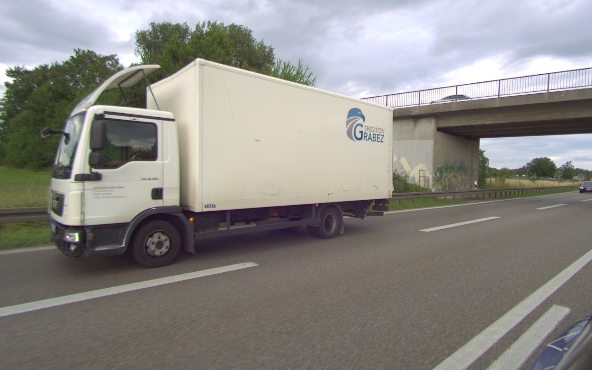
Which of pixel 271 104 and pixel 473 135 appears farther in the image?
pixel 473 135

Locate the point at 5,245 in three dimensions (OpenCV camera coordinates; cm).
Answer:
(-575, 115, 655)

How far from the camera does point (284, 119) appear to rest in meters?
6.94

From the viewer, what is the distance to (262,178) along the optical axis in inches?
261

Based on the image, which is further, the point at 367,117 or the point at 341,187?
the point at 367,117

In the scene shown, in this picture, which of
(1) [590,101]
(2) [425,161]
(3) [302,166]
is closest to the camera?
(3) [302,166]

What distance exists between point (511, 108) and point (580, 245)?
17.3 meters

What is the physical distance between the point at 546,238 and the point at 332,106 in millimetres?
6198

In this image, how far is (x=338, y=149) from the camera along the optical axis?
813 cm

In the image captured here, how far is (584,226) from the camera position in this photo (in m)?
10.9

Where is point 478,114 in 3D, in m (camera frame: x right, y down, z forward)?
(12.49, -4.63, 23.27)

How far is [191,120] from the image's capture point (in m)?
5.72

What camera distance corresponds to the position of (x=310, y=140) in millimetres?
7484

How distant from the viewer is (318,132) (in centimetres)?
764

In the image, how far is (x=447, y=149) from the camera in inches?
1015

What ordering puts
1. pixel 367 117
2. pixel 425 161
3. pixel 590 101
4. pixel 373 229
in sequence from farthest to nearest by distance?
pixel 425 161 > pixel 590 101 > pixel 373 229 > pixel 367 117

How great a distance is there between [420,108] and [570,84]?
8.30 meters

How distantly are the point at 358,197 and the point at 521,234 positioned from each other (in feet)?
14.9

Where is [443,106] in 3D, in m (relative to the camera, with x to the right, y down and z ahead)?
(10.18, -5.22, 23.47)

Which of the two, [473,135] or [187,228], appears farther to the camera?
[473,135]

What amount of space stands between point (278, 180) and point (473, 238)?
5252 mm

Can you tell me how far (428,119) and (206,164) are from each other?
22118mm

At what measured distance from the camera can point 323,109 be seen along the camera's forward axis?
304 inches
